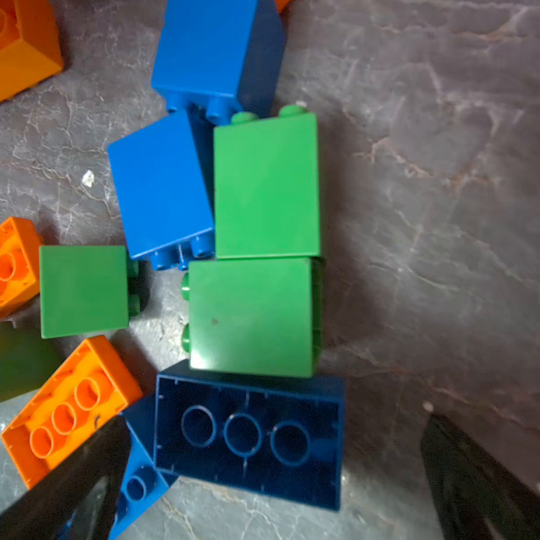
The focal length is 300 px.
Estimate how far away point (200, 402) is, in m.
0.11
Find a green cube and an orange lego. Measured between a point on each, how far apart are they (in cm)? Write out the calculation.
Green cube: pixel (266, 152), depth ≈ 9.0 cm
Orange lego: pixel (92, 387), depth ≈ 13.2 cm
Difference across the image ≈ 11.2 cm
Depth difference = 13.2 - 9.0 = 4.2 cm
Total distance = √(difference across the image² + depth difference²) = √(11.2² + 4.2²) = 12.0 cm
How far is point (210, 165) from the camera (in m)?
0.10
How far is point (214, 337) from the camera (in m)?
0.09
